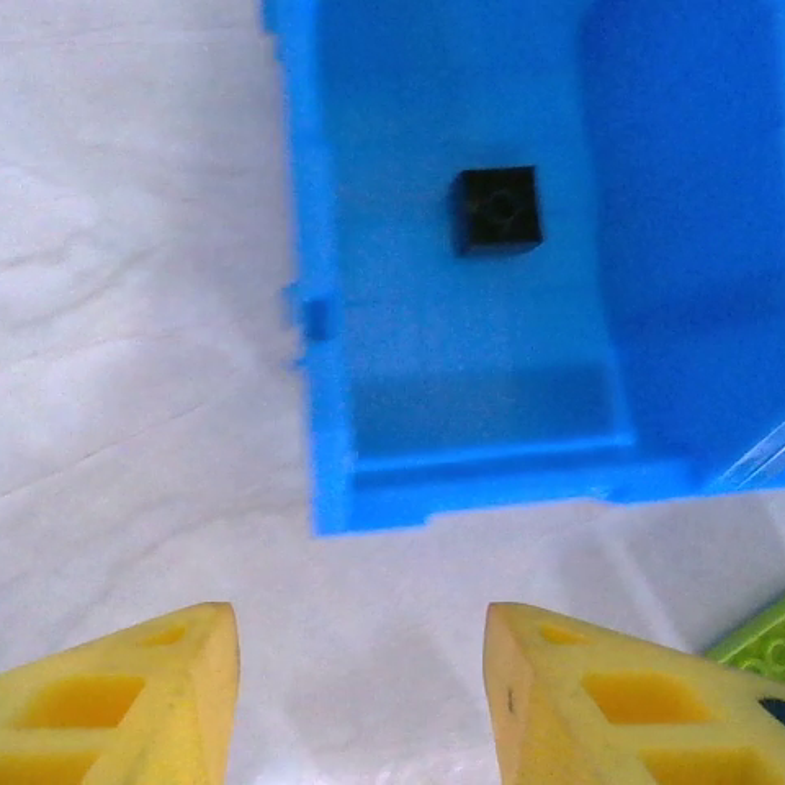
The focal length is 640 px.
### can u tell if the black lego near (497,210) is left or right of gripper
It's right for the black lego near (497,210).

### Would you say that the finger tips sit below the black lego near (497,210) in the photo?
Yes.

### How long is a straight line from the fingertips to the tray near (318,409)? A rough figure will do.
My estimate: 3in.

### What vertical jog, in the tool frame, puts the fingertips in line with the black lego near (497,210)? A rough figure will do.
It's 1in up in the gripper's frame.

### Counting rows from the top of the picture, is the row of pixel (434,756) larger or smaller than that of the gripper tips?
The row number is larger for pixel (434,756).

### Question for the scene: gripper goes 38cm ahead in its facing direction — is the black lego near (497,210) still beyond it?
no

